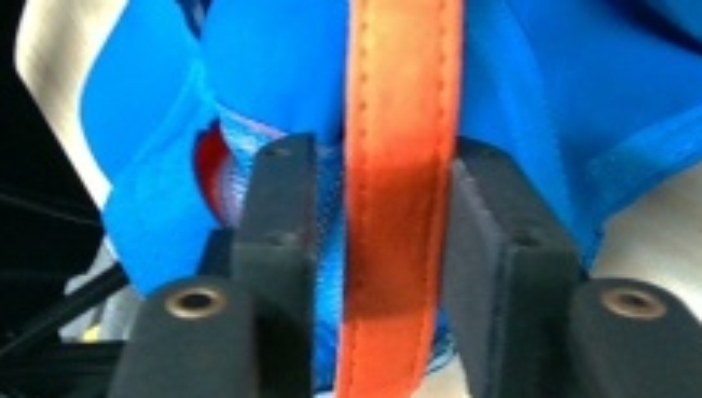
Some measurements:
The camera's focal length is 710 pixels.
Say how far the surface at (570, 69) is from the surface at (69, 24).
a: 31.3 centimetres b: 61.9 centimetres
a: 31.3 centimetres
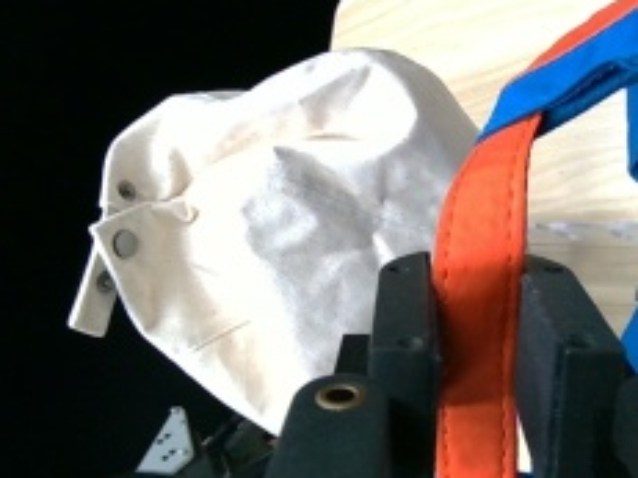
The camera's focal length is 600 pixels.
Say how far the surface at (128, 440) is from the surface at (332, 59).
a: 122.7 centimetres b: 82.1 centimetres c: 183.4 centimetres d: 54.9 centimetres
a: 122.7 centimetres
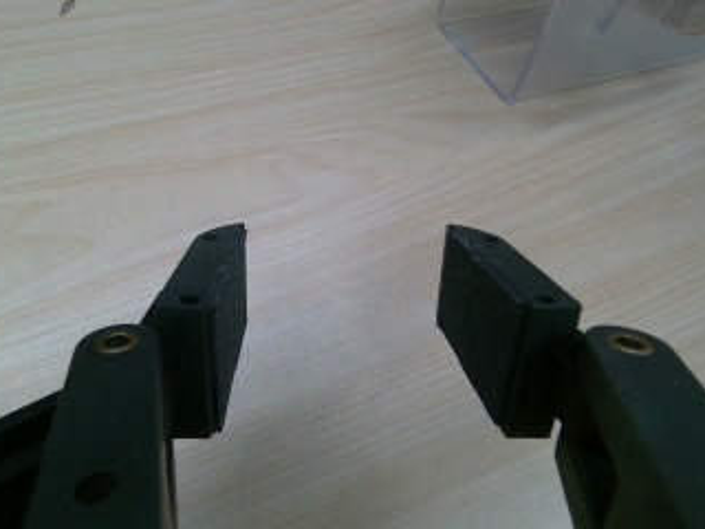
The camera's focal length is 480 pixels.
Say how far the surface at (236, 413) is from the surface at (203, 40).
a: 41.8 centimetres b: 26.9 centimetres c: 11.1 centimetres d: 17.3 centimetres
d: 17.3 centimetres
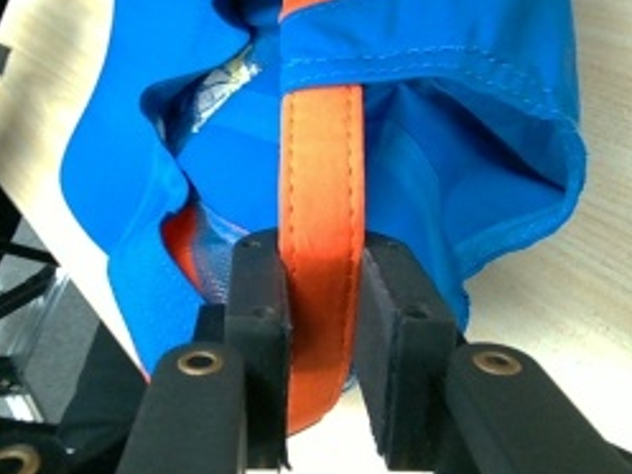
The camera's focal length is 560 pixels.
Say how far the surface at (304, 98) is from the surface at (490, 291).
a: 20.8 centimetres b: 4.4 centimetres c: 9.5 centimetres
c: 9.5 centimetres
